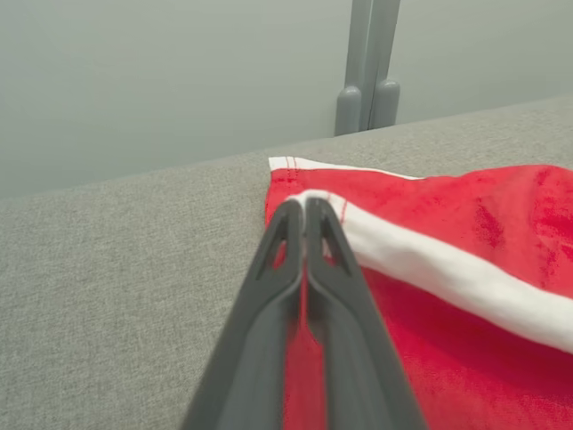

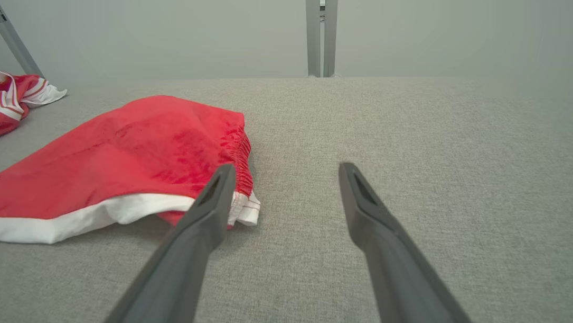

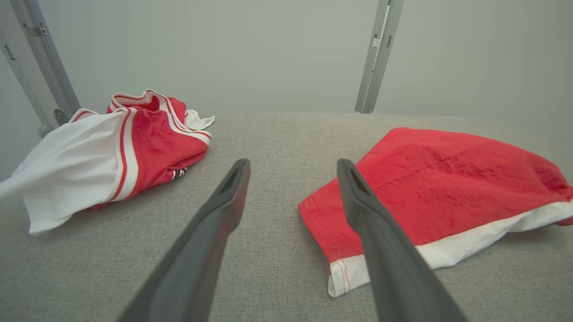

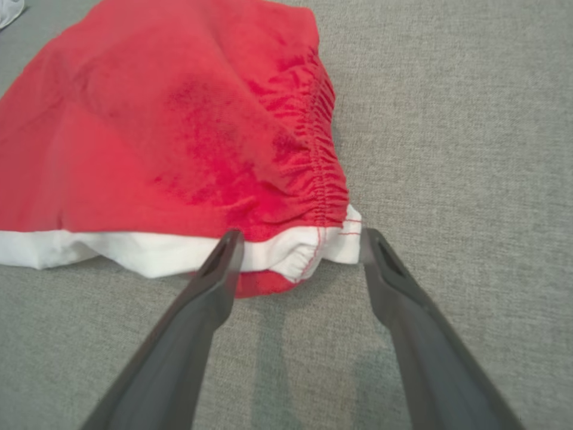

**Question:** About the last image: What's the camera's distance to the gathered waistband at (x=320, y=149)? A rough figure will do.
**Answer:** About 4 in.

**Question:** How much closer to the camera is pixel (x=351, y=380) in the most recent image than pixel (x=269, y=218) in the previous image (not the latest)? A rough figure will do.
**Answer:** 4 in.

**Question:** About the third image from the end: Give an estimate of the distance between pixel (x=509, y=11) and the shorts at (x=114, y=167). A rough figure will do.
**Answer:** About 33 in.

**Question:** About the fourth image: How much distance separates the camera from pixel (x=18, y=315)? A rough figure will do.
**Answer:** About 7 in.

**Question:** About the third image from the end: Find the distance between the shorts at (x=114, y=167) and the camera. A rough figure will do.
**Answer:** About 8 in.

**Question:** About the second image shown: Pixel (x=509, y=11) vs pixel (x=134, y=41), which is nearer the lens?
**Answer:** Pixel (x=509, y=11).

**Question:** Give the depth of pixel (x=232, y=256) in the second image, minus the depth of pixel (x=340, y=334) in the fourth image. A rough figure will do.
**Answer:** 3 in.

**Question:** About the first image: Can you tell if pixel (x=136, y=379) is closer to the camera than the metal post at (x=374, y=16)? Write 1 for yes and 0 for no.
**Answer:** 1

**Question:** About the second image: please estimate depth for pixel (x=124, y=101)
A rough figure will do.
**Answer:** About 16 in.

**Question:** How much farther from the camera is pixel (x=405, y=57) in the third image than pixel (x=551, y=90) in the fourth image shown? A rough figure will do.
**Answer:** 23 in.

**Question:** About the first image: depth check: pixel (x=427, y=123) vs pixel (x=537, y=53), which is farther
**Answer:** Pixel (x=537, y=53).

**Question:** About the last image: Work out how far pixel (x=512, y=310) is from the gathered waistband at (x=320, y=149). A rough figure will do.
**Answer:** About 4 in.

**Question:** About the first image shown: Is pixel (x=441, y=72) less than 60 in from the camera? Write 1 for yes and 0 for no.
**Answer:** 1

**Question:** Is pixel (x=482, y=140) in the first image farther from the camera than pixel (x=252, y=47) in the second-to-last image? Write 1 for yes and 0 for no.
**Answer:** 0

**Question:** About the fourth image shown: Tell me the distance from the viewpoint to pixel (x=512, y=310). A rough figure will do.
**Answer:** About 4 in.

